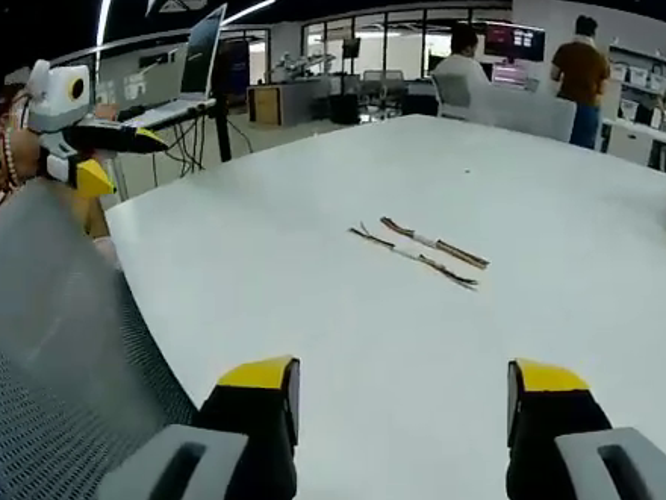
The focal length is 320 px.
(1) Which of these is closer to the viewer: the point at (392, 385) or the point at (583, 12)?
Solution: point at (392, 385)
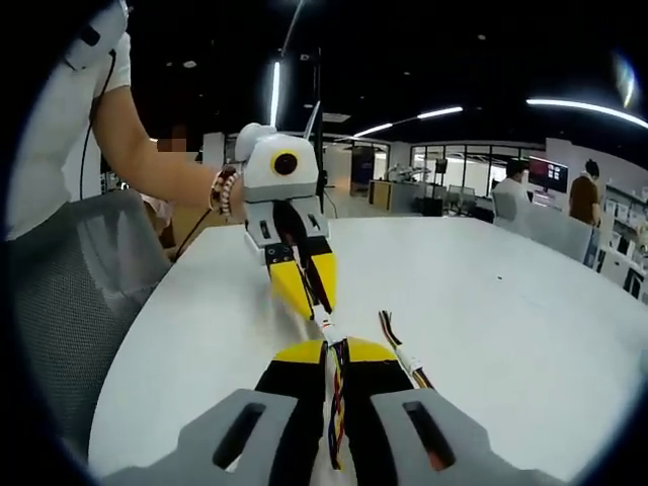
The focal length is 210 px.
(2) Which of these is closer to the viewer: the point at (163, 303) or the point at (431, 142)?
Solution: point at (163, 303)
